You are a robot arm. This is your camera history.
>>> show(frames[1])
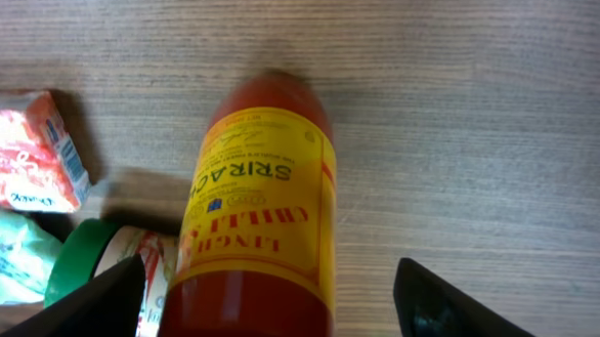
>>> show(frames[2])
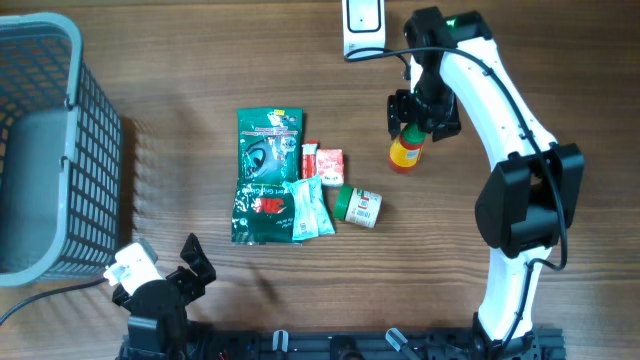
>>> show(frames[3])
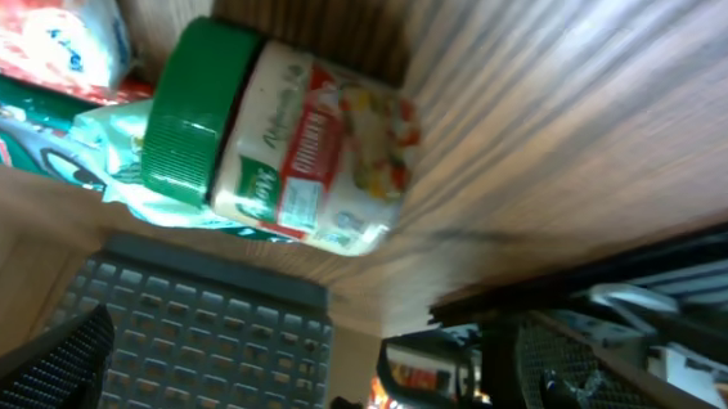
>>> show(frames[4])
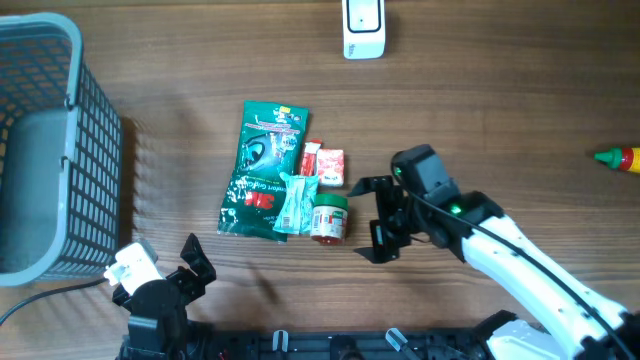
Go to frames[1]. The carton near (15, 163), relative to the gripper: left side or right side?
left

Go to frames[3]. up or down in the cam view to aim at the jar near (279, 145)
up

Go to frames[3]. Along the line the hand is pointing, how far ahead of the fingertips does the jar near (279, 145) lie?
~4.8 cm

